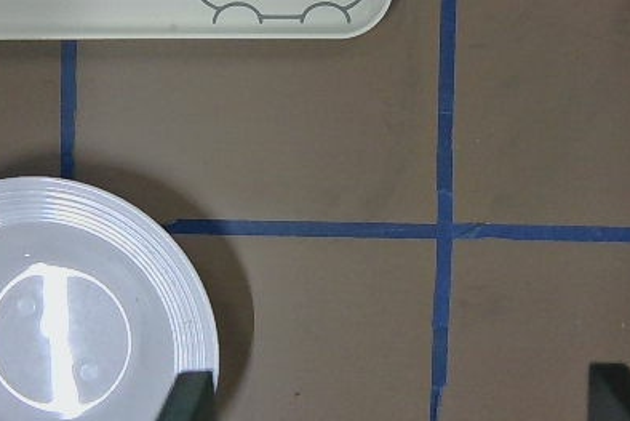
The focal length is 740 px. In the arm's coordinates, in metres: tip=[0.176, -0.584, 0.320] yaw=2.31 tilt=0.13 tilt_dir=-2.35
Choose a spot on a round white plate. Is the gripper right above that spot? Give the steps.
Round white plate: at (37, 314)
Spot straight below the gripper: (369, 223)
Offset right in the picture ≈ -0.215 m
Offset up in the picture ≈ -0.053 m
Picture right, in the arm's axes = (cos(yaw), sin(yaw)) = (cos(2.31), sin(2.31)) = (-0.674, 0.739)
Picture up, in the arm's axes = (-sin(yaw), cos(yaw)) = (-0.739, -0.674)
Move = offset right × picture right + offset up × picture up = -0.215 × (-0.674, 0.739) + (-0.053) × (-0.739, -0.674) = (0.184, -0.123) m
Target = tip + move = (0.176, -0.584) + (0.184, -0.123) = (0.360, -0.707) m
Distance to move = √(0.184² + (-0.123)²) = 0.221 m
Lined up (within 0.02 m)? 0.221 ≥ 0.02, so no
